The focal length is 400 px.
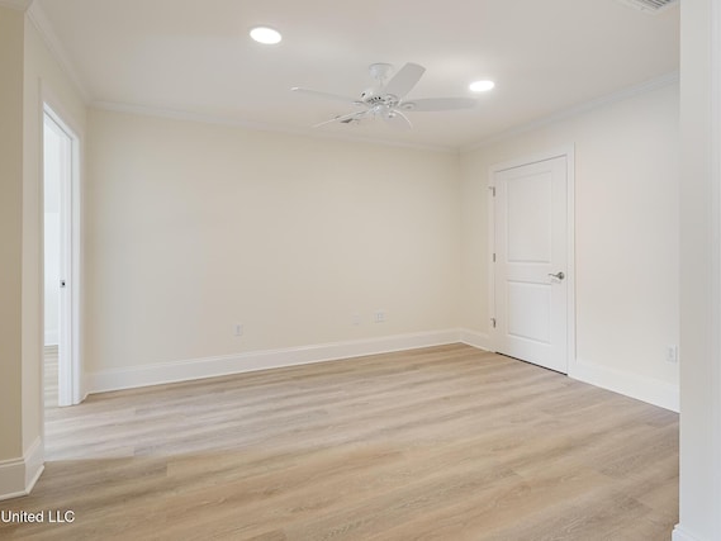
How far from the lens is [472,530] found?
1729mm

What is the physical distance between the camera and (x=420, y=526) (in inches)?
69.2

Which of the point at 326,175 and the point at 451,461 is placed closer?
the point at 451,461

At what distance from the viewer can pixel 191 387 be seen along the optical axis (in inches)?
145

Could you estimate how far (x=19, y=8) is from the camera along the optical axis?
2044 millimetres

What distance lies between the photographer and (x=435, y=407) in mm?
3106

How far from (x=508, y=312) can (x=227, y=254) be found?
10.2 feet

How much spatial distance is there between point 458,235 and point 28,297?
172 inches

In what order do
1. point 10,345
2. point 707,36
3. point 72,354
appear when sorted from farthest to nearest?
point 72,354, point 10,345, point 707,36

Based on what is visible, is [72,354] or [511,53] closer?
[511,53]

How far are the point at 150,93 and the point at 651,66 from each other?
3.84 m

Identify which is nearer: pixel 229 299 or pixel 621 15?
pixel 621 15

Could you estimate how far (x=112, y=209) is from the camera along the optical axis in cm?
361

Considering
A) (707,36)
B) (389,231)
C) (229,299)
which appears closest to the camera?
(707,36)

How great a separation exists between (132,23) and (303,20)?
0.99 m

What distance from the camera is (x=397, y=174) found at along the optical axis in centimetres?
488

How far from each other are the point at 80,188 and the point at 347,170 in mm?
2522

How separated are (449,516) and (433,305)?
3.42 m

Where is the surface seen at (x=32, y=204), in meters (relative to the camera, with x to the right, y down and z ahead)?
(-1.74, -0.35, 2.18)

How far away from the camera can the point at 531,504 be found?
1.90 m

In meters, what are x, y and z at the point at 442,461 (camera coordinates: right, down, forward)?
(0.47, 1.09, 2.29)

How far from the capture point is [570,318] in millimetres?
3810

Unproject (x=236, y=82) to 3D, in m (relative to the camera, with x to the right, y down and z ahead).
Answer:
(-0.95, -1.44, 3.13)
